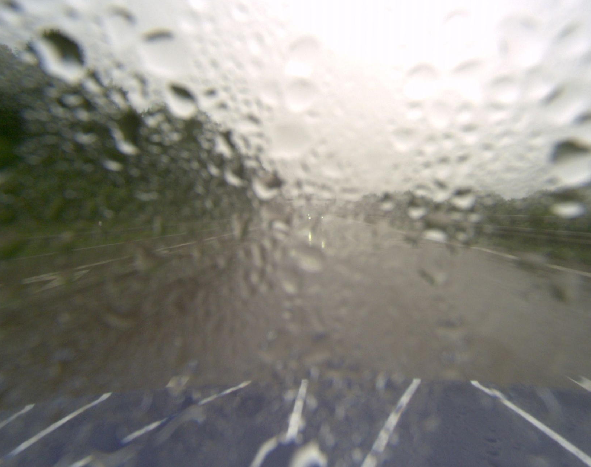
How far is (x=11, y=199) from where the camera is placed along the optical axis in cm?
1936

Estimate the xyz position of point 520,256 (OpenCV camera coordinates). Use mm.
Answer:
(6917, 697, 9979)

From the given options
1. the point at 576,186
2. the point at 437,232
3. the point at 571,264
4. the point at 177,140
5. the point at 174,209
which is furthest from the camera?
the point at 576,186

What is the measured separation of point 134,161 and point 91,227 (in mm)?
16837

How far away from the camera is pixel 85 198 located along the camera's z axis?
971 inches

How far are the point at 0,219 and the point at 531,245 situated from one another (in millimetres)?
25145

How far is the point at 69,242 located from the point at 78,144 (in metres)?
25.4

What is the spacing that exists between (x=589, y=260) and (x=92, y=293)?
12.0 m

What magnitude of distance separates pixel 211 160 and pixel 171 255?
2067 inches

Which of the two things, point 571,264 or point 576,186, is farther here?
point 576,186

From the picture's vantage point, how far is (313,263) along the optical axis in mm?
10259

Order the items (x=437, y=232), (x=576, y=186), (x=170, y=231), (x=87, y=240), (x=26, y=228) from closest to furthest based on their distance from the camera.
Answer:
(x=437, y=232) → (x=26, y=228) → (x=87, y=240) → (x=170, y=231) → (x=576, y=186)

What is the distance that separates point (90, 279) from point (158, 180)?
3930 cm

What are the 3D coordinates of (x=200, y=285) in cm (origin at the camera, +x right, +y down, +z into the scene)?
(-224, 120, 792)

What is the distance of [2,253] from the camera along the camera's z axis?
16272 millimetres

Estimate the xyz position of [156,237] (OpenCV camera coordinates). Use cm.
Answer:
(-1011, 21, 2435)

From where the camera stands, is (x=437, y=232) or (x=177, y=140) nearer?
(x=437, y=232)

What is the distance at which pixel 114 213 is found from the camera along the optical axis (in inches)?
1094

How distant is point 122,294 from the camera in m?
7.32

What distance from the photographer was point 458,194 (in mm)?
73830

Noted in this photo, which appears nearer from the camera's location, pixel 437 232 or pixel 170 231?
pixel 437 232

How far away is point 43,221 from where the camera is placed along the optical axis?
69.2ft

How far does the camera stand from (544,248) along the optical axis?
1073 centimetres
